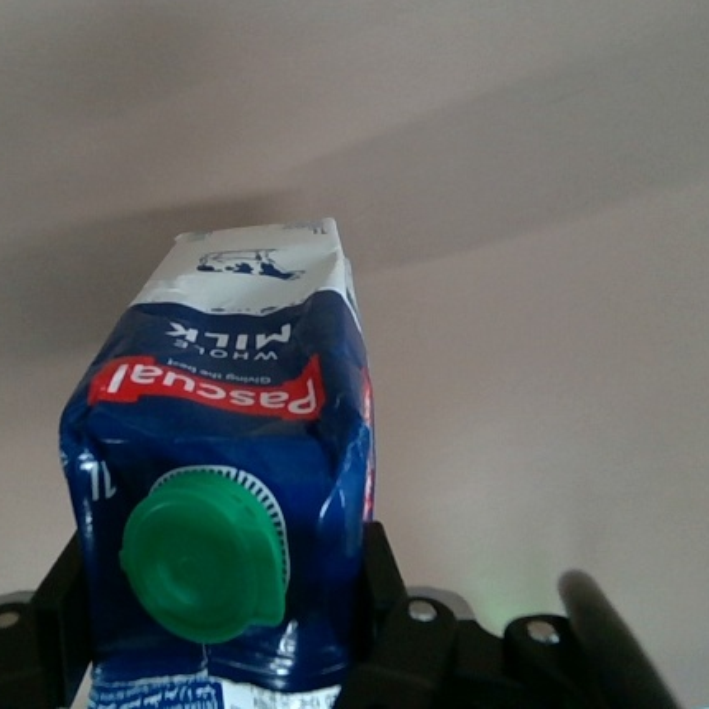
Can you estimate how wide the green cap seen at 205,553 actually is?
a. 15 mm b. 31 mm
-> b
